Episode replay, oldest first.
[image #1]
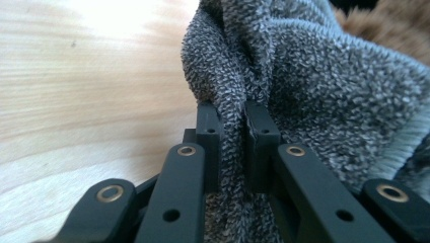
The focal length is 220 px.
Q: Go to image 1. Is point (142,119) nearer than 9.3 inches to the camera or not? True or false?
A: True.
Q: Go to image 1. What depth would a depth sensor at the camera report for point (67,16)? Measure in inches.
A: 6.6 inches.
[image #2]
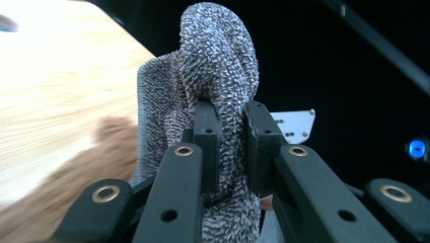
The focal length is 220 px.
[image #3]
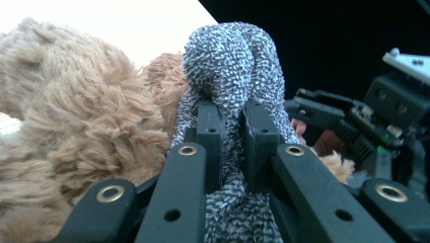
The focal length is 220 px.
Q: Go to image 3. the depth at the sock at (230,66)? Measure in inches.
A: 4.0 inches.
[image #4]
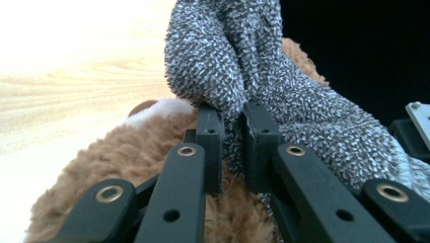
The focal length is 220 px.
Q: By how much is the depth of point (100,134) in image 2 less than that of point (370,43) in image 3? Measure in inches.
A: 20.3 inches.
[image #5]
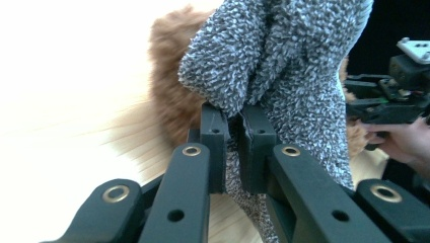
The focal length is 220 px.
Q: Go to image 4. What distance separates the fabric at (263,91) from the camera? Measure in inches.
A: 4.5 inches.
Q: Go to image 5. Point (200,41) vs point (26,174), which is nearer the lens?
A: Point (200,41).
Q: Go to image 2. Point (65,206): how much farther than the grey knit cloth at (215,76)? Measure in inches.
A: 5.0 inches.
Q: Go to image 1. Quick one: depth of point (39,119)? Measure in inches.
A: 4.8 inches.
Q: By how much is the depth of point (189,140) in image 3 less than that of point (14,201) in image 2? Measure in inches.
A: 4.7 inches.
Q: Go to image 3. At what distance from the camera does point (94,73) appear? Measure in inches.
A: 4.7 inches.
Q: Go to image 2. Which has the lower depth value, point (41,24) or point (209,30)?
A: Point (209,30).
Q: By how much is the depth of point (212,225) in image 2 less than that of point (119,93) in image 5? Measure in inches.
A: 4.4 inches.
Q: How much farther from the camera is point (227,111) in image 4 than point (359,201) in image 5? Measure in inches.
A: 1.6 inches.
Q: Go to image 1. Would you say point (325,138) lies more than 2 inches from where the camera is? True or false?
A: True.
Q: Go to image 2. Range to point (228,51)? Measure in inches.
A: 4.3 inches.
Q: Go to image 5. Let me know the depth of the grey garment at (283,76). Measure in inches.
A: 4.0 inches.
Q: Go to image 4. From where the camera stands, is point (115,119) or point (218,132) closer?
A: Point (218,132).
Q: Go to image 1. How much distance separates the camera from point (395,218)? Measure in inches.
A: 2.0 inches.
